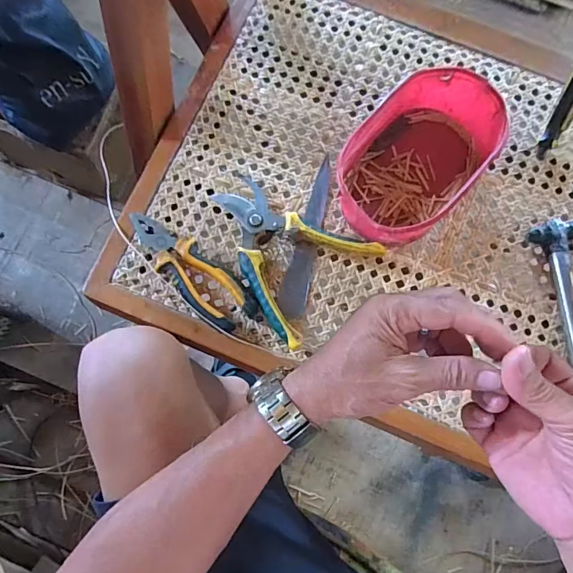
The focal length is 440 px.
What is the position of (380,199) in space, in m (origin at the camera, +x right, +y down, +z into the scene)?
(0.100, -0.088, 0.483)

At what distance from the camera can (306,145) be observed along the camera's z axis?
51.2 centimetres

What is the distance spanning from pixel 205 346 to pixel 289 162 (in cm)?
22.3

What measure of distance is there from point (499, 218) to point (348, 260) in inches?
6.73

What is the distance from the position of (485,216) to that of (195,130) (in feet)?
1.081

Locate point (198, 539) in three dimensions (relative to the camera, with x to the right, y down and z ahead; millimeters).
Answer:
(-62, 179, 287)

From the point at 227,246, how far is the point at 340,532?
352 mm

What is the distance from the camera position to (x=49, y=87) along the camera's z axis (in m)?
0.722

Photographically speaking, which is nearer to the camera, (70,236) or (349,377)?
(349,377)

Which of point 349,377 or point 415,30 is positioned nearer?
point 349,377

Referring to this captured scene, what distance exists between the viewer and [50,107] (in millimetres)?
739

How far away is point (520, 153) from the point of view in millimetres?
510

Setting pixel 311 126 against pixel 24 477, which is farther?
pixel 24 477

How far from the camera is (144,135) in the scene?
0.510m

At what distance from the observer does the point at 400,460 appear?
0.824m

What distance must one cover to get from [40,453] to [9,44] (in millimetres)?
707

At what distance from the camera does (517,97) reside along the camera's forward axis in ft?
1.751

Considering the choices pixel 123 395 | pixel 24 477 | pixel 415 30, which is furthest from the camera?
pixel 24 477

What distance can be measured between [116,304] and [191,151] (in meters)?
0.187

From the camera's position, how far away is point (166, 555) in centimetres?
27.2

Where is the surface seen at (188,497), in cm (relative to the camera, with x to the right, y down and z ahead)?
(-6.8, 14.7, 28.9)

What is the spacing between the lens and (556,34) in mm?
1122

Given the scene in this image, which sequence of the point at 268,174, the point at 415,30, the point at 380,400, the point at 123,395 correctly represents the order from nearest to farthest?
1. the point at 380,400
2. the point at 123,395
3. the point at 268,174
4. the point at 415,30
